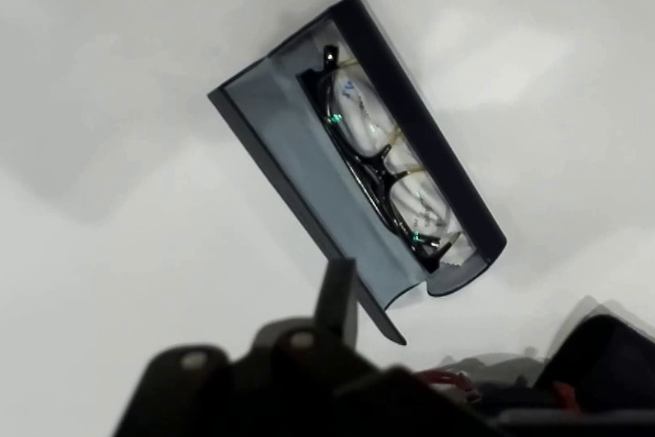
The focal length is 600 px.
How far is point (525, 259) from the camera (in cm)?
38.2
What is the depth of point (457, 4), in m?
0.33
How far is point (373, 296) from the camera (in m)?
0.36
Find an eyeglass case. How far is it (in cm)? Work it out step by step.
Pixel: (262, 102)
Endpoints: (282, 43), (458, 289)
Size in the image = sqrt((458 - 282)^2 + (289 - 43)^2) = 302 px
Physical size: about 16.7 cm
Distance = focal length * physical size / size in the image = 600 * 16.7 / 302 = 33.2 cm
